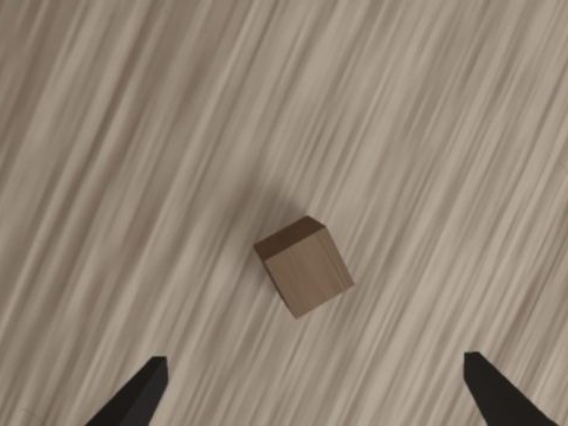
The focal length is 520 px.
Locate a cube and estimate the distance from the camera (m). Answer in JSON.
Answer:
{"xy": [304, 265], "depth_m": 0.216}

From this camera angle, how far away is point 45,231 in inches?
8.64

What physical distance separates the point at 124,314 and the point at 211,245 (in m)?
0.048

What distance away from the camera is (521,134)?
0.263 metres

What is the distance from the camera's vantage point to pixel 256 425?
0.255 m

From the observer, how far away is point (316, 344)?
255mm

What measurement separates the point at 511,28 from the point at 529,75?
0.083 ft

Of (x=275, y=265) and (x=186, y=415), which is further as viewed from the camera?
(x=186, y=415)

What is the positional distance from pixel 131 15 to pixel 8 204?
0.299 ft

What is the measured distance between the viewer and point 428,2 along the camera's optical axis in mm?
241

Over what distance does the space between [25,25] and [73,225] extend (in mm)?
81

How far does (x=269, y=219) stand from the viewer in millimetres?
240

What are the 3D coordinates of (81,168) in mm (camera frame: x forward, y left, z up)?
(219, 84, 18)

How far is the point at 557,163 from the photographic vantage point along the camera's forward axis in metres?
0.271

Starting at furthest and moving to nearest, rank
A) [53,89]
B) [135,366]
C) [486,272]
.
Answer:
1. [486,272]
2. [135,366]
3. [53,89]

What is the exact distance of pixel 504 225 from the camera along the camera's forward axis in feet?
0.883

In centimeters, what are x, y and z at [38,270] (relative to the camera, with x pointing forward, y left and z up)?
(22.1, 10.2, -2.4)

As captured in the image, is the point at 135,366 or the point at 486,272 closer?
the point at 135,366
